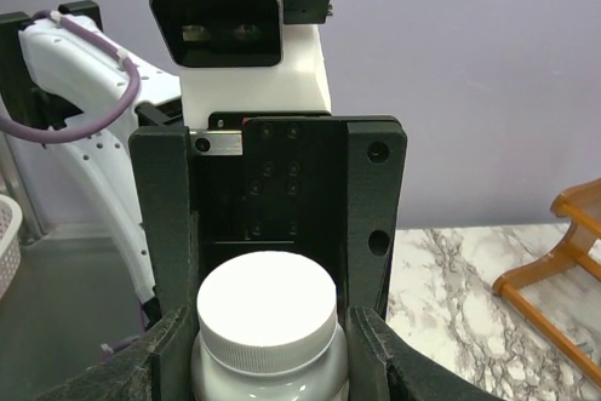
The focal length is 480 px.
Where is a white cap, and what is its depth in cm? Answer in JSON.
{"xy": [269, 303], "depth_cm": 12.9}
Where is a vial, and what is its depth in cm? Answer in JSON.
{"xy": [269, 351], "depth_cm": 11.9}
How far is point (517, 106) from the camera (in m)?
0.725
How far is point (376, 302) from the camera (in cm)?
17.2
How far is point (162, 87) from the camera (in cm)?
34.6
